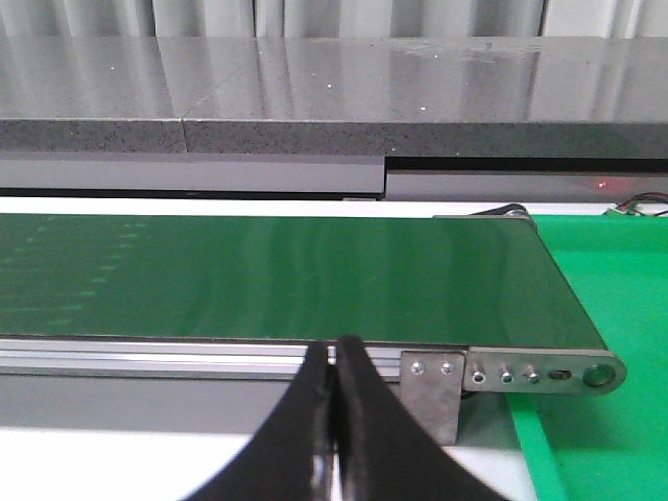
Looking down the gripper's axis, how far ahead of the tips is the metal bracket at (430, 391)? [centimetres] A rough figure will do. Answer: 14 cm.
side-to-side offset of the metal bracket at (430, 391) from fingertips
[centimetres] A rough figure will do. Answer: 5 cm to the right.
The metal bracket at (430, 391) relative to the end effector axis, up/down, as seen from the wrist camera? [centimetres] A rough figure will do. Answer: 11 cm down.
